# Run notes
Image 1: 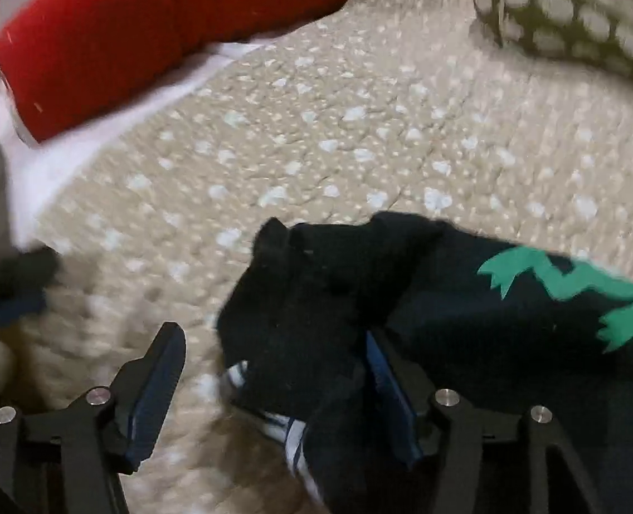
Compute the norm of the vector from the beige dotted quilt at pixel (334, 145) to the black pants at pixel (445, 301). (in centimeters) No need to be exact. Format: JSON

{"value_cm": 14}

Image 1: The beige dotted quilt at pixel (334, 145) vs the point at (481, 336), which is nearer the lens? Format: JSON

{"value": "point at (481, 336)"}

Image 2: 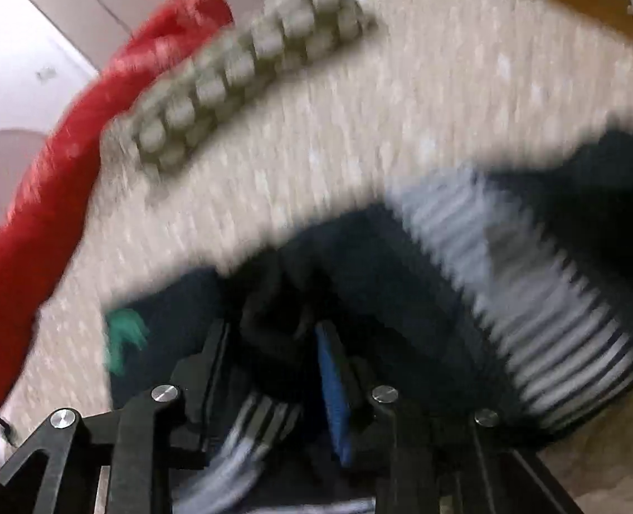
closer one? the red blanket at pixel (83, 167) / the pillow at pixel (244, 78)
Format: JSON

{"value": "pillow"}

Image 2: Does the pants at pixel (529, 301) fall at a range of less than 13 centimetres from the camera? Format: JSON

{"value": true}

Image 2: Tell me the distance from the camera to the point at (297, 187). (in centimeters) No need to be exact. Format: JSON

{"value_cm": 27}

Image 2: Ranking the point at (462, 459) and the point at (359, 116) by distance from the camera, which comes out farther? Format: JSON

{"value": "point at (359, 116)"}

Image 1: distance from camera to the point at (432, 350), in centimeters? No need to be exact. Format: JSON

{"value_cm": 11}

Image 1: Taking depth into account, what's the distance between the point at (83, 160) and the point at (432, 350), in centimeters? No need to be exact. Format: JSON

{"value_cm": 29}

